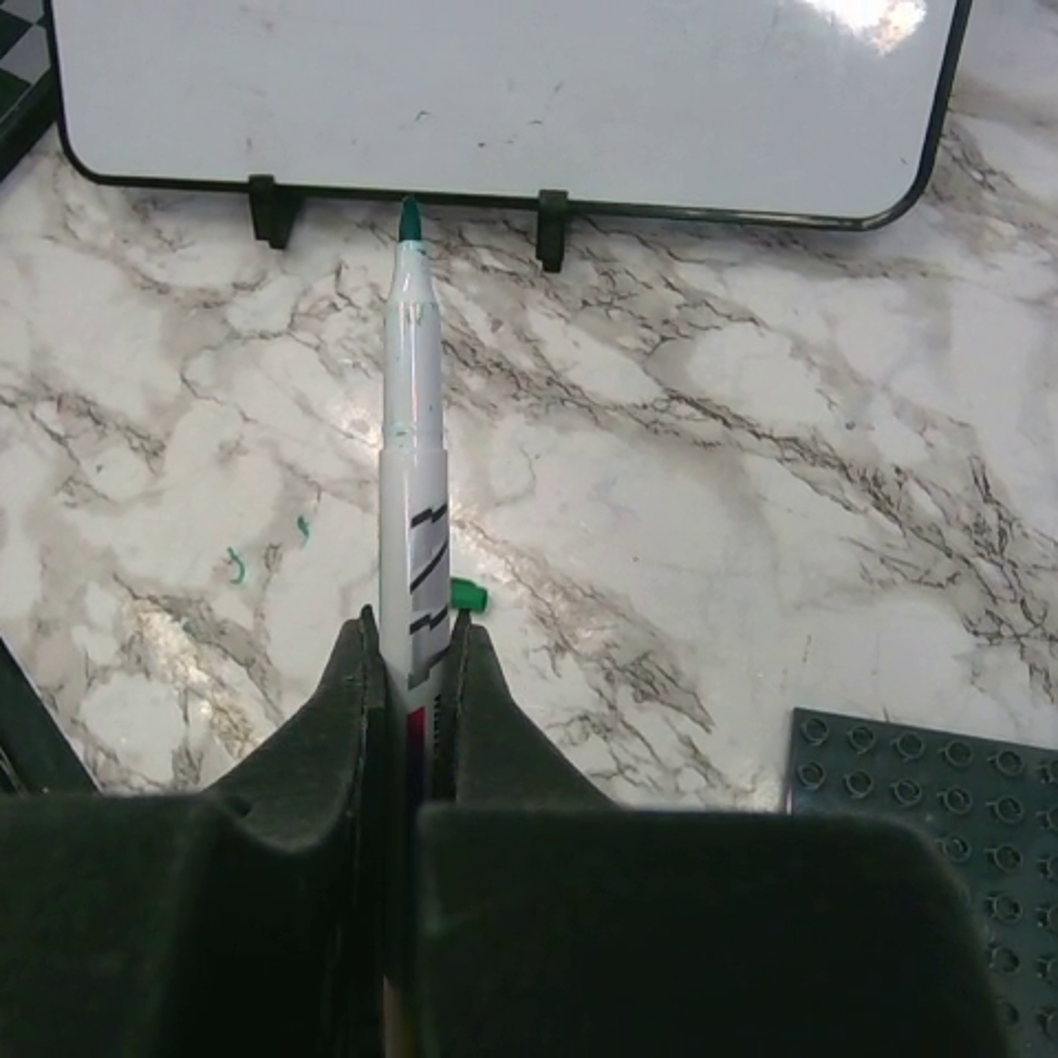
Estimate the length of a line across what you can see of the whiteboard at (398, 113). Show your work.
True size ≈ 41.2 cm
Opposite edges: (62, 113), (940, 113)
Apparent size = 940 − 62 = 878 px
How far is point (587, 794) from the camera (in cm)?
8.0
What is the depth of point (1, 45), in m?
0.52
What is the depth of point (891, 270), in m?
0.38
